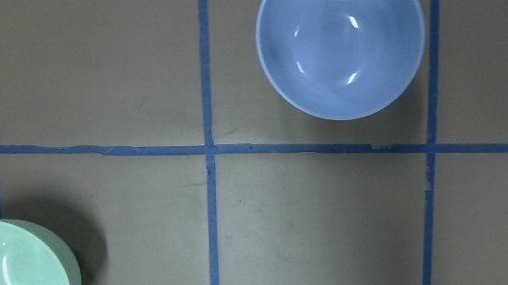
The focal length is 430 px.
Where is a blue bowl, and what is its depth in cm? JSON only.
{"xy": [339, 20], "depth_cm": 43.8}
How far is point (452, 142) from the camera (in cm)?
46.8
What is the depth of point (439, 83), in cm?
45.9
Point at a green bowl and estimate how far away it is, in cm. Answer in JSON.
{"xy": [35, 279], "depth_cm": 48.8}
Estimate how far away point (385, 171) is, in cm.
47.2
